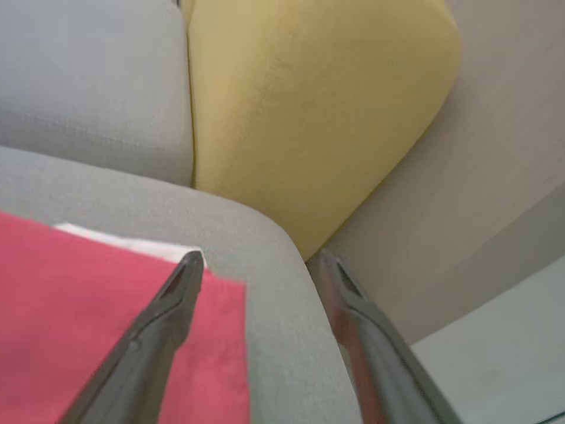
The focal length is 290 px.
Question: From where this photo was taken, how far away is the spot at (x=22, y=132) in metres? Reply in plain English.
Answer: The spot at (x=22, y=132) appears at a camera distance of 0.350m.

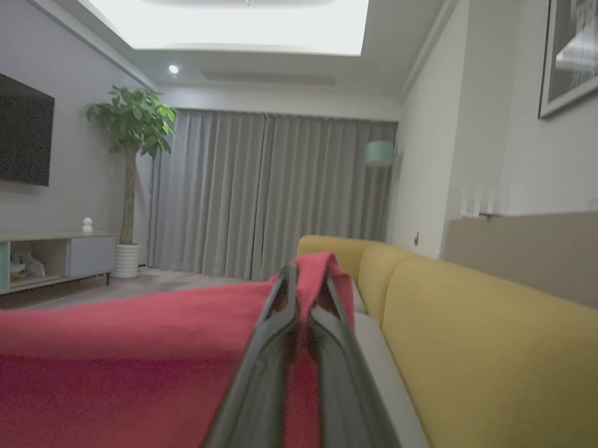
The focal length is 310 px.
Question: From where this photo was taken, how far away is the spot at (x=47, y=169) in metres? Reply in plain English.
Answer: The spot at (x=47, y=169) appears at a camera distance of 2.424m.

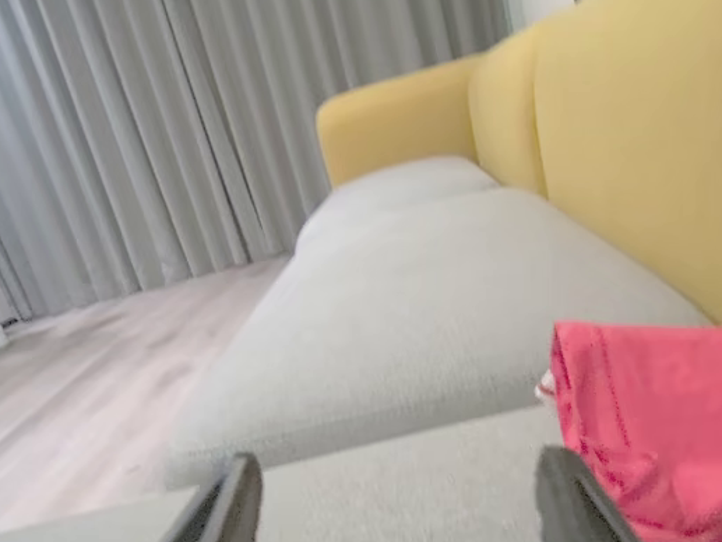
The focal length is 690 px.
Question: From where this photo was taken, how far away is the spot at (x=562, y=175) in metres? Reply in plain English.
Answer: The spot at (x=562, y=175) appears at a camera distance of 1.381m.

